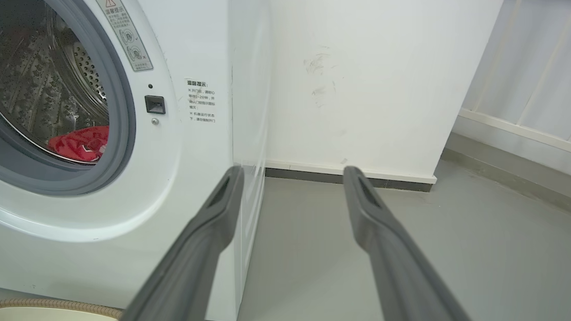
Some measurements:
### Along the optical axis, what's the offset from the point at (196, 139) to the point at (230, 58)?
-45 millimetres

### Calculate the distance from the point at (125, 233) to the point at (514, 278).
981 millimetres

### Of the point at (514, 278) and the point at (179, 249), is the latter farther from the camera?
No

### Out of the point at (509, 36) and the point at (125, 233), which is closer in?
The point at (125, 233)

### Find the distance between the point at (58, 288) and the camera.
501 millimetres

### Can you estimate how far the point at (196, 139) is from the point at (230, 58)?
106 millimetres

